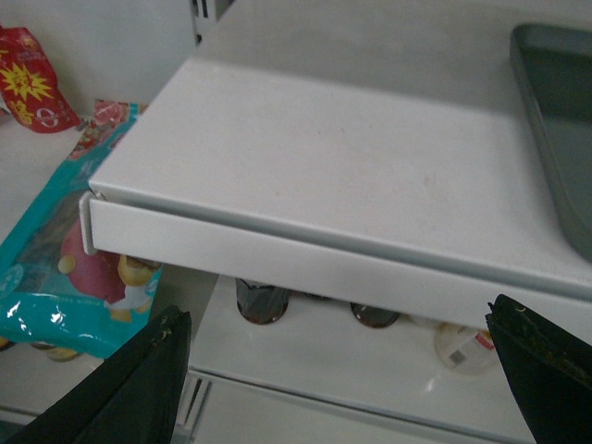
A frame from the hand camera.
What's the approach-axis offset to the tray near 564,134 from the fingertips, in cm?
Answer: 18 centimeters.
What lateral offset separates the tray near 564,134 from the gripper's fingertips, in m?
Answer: Approximately 0.17 meters to the right.
